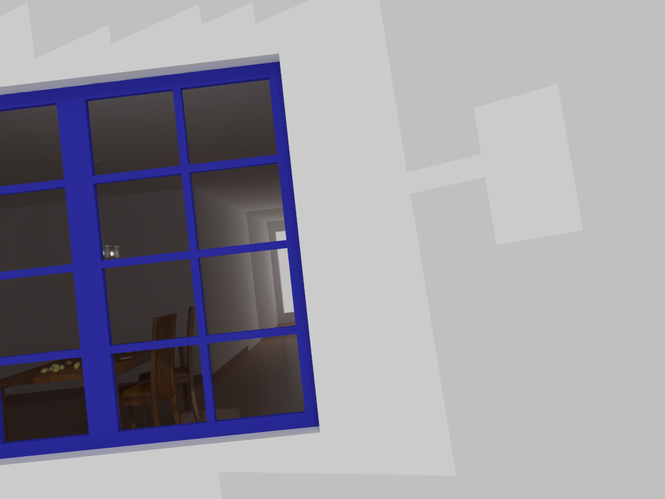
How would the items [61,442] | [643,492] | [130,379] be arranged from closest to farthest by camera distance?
[643,492] < [61,442] < [130,379]

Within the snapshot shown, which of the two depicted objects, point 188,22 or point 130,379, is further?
point 130,379

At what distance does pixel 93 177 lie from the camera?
2.27 m

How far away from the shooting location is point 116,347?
226 cm

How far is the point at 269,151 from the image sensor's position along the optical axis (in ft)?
18.6

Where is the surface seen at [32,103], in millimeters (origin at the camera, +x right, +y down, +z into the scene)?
(-1193, -579, 2287)

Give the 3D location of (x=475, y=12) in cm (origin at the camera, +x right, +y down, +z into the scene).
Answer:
(54, -89, 216)

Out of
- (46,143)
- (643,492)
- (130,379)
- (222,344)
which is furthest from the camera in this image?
(222,344)

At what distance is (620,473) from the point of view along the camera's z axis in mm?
2108

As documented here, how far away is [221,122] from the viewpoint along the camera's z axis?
4424 mm

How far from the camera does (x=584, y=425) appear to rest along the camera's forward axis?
211cm

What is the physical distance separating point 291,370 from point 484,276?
18.6 feet

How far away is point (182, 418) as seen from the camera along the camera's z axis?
219 inches

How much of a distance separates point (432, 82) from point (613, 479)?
5.28ft

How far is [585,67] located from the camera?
7.03ft

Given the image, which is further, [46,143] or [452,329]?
[46,143]

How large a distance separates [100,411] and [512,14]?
219 cm

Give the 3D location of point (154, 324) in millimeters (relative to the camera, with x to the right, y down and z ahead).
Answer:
(-1388, 584, 4484)

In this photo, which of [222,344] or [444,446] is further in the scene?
[222,344]

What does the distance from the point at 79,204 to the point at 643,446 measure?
2.32 meters

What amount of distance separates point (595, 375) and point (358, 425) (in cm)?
89

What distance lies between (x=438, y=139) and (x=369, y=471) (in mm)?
1260

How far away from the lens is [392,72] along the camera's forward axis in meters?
2.16
